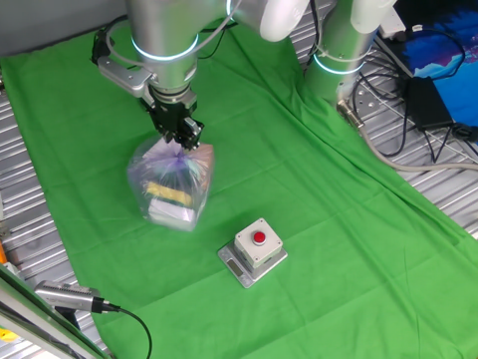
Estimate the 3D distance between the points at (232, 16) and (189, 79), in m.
0.125
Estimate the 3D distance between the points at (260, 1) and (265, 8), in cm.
1.2
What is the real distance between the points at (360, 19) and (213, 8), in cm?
41.6
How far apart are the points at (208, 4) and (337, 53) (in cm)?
48.8
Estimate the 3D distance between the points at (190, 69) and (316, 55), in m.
0.475
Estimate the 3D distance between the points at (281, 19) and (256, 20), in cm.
3.6
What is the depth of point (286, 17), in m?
0.627
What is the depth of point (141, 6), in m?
0.593
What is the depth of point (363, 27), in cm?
95.8
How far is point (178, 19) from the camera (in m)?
0.617
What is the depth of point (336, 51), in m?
1.029
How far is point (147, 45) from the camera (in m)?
0.657
